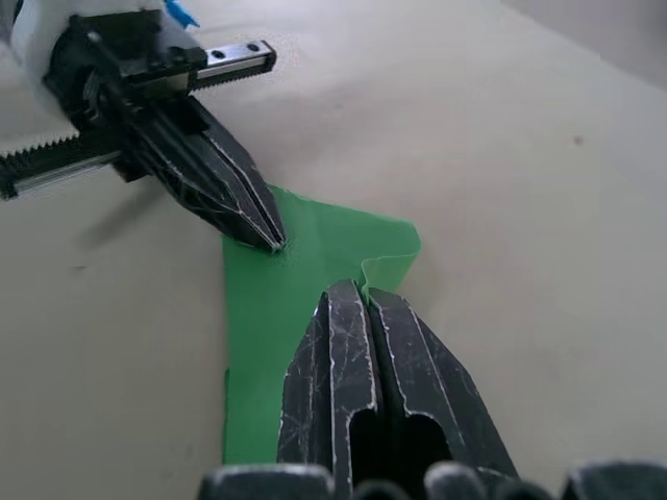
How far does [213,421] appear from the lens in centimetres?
11.3

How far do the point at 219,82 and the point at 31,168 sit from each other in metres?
0.081

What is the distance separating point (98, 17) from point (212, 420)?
0.453 ft

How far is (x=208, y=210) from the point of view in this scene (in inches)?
5.69

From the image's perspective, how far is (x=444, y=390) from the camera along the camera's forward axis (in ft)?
0.206

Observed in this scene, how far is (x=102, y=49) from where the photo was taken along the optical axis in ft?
0.437

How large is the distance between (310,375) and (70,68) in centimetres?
14.3

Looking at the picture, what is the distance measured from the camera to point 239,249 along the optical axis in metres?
0.156

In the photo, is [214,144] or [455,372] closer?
[455,372]

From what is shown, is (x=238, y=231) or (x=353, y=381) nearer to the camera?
(x=353, y=381)

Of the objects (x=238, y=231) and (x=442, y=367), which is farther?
(x=238, y=231)

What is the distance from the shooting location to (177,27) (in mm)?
155

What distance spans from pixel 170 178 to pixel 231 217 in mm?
26

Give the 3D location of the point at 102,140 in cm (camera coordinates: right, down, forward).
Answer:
(-8.4, -3.9, 14.7)

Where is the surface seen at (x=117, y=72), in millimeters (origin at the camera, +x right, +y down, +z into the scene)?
(-72, -58, 133)

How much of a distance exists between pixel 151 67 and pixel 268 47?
6.3 cm

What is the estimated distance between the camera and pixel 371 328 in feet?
0.247

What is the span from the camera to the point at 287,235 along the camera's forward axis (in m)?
0.151

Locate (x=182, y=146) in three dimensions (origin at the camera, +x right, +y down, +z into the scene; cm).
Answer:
(-5.5, -3.6, 14.7)

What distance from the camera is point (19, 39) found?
142mm
